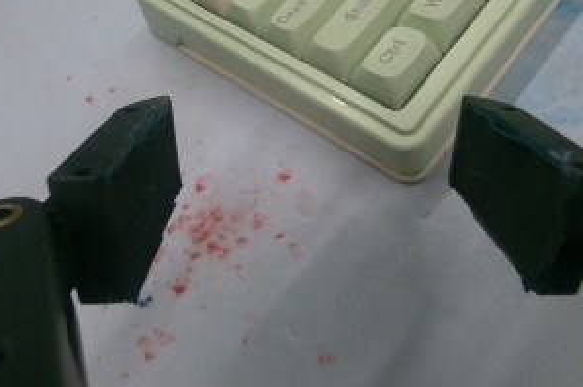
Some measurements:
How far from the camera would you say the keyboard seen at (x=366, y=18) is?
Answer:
12.8 centimeters from the camera.
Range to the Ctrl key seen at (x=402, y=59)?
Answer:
I'd estimate 11.9 centimeters.
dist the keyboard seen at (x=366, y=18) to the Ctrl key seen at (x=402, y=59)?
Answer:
Around 1.9 centimeters.
